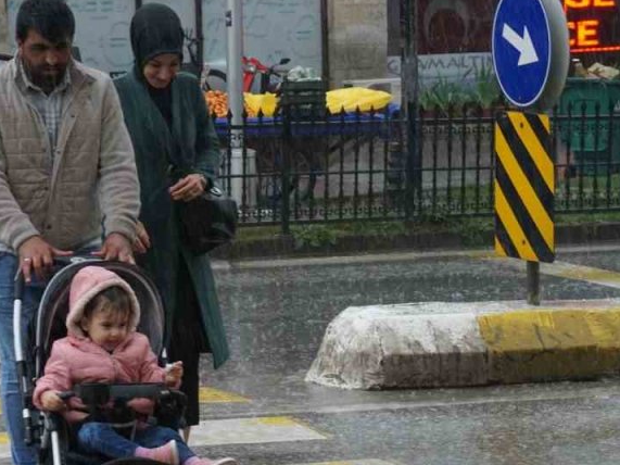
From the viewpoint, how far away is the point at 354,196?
57.0 ft

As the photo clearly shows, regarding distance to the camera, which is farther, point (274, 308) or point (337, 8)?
point (337, 8)

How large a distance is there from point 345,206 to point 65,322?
11.1 metres

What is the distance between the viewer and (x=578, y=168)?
58.5ft

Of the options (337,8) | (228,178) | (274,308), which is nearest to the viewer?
(274,308)

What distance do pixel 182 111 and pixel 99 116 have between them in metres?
0.65

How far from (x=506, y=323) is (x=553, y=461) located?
6.77ft

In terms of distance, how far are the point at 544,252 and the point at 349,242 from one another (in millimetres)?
6105

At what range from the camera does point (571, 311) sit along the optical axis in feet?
34.0

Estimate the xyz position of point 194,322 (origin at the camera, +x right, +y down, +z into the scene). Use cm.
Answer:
(-42, 33, 735)

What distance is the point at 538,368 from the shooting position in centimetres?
1012

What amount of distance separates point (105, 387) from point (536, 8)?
17.8 feet

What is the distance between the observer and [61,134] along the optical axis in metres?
6.64

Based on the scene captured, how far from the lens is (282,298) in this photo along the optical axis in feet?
45.4

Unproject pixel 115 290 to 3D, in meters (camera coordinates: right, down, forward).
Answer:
(-0.60, 0.18, 6.20)

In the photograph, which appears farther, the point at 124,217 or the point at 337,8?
the point at 337,8

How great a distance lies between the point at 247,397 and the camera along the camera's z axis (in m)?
9.87

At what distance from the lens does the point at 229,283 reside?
48.6 ft

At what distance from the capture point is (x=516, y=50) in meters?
11.2

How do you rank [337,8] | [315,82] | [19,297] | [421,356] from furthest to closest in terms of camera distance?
[337,8]
[315,82]
[421,356]
[19,297]

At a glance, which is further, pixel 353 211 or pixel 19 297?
pixel 353 211

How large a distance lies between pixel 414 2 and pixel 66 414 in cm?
1294

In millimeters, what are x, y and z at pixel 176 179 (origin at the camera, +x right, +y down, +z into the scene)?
(-488, -192, 7382)
